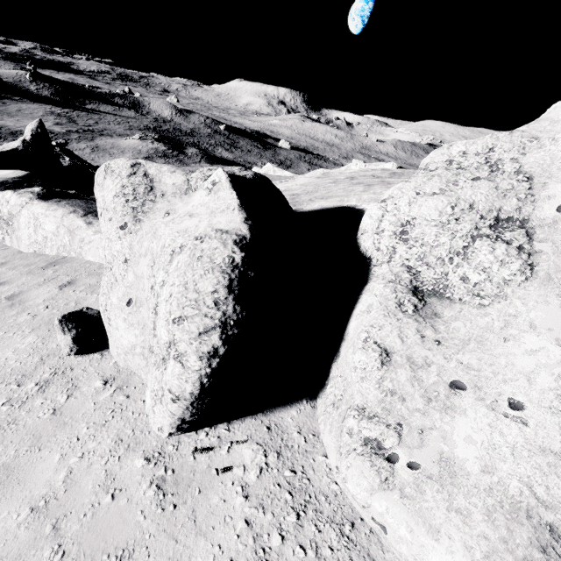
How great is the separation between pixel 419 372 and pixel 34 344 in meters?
5.32

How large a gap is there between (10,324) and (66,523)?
469cm

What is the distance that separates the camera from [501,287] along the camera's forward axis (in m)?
2.27

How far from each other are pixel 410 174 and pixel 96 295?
702 centimetres

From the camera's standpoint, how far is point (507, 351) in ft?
6.48

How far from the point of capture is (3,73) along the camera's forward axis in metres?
76.3

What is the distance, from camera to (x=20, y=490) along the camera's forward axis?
2230 mm

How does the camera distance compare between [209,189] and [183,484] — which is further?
[209,189]

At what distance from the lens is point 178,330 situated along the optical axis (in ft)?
6.88

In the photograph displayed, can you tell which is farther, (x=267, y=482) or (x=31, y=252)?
(x=31, y=252)

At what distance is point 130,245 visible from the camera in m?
2.96

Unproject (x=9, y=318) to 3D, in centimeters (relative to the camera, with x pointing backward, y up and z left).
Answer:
(-535, -73, 517)

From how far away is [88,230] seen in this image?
29.3 ft

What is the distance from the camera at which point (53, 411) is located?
117 inches

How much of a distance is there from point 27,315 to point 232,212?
17.6ft

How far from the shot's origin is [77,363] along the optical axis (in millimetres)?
3697

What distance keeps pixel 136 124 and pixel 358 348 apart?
92789 mm

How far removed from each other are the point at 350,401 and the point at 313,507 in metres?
0.72

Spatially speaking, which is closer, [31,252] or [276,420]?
[276,420]

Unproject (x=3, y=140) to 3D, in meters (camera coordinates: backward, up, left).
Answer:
(-36.22, 18.05, 35.71)

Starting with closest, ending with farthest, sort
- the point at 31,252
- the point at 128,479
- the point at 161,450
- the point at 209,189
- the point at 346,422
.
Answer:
the point at 346,422 < the point at 128,479 < the point at 161,450 < the point at 209,189 < the point at 31,252

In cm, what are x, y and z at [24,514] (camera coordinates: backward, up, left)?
(-206, -172, 188)

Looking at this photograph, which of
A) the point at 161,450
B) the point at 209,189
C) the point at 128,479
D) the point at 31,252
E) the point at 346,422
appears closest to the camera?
the point at 346,422
